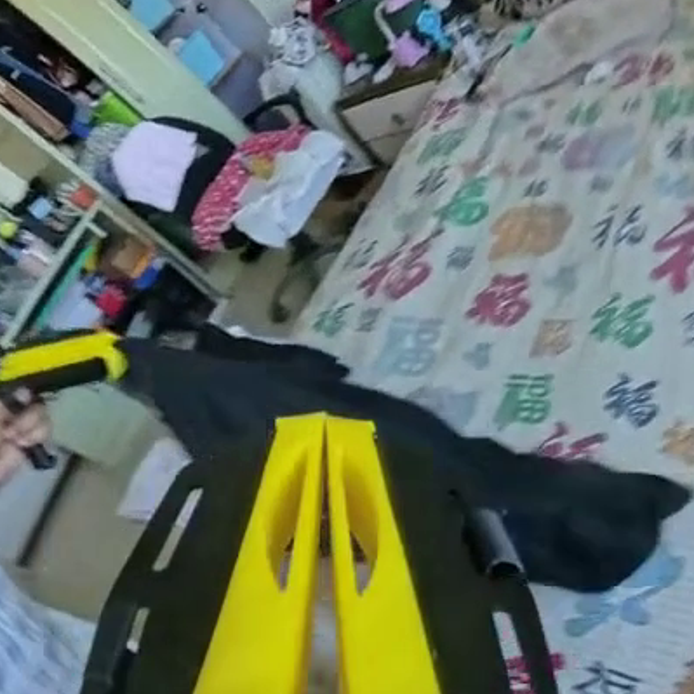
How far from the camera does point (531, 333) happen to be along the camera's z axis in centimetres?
70.2

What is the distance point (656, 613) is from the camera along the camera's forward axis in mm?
390

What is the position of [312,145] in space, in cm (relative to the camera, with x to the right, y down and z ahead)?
(-10.5, -64.0, 150.2)

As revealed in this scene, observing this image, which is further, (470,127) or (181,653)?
(470,127)

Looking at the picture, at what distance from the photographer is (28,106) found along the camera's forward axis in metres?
1.669

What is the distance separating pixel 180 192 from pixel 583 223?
1294 mm

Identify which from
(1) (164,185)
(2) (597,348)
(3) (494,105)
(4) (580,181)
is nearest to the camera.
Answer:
(2) (597,348)

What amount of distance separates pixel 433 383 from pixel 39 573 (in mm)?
2562

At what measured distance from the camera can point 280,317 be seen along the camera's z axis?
189.1 cm

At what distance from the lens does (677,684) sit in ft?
1.095

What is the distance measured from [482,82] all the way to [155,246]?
4.950 ft

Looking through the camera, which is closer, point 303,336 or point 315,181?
point 303,336

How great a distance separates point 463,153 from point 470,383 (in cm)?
64.4

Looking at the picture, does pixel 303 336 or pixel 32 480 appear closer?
pixel 303 336

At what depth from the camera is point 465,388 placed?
28.10 inches

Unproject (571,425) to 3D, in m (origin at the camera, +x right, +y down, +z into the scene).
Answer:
(0.285, 0.091, 0.579)

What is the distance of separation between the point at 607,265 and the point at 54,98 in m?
2.135

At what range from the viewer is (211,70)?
2289 millimetres

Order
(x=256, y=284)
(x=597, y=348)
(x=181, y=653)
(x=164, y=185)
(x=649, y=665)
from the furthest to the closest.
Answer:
(x=256, y=284) > (x=164, y=185) > (x=597, y=348) > (x=649, y=665) > (x=181, y=653)

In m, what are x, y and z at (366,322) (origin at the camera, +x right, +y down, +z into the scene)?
(0.036, -0.048, 0.941)

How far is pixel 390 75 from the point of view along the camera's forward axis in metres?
1.611

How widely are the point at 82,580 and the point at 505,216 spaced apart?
7.418 feet

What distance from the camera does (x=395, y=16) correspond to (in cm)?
142.7
